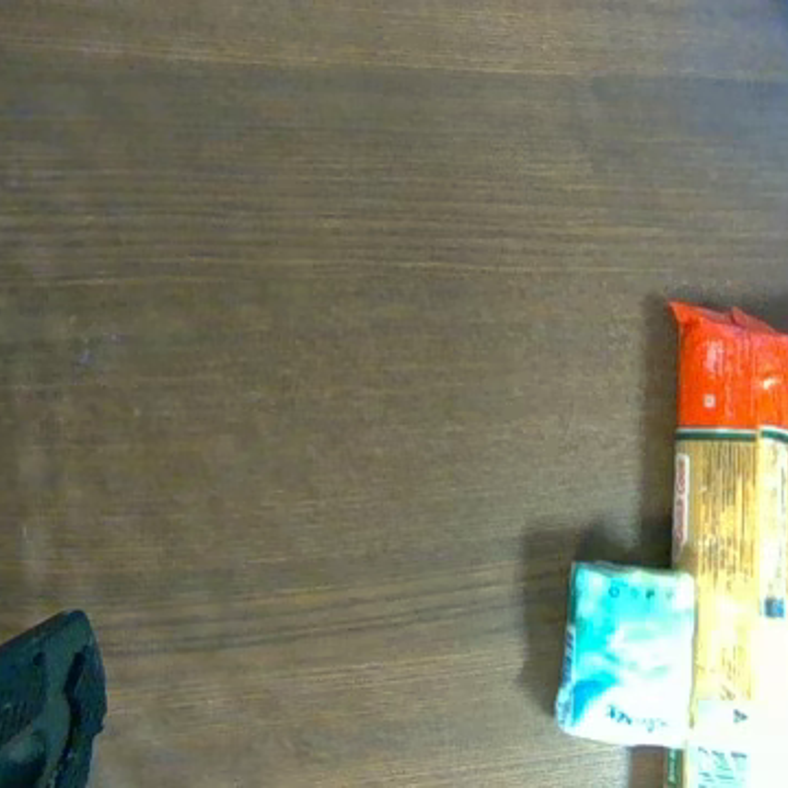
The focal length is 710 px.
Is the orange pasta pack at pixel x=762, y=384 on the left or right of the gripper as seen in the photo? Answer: Right
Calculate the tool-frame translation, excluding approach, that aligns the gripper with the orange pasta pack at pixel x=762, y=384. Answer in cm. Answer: Right: 14.4 cm; down: 6.9 cm
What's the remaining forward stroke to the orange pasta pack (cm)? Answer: 23.1 cm
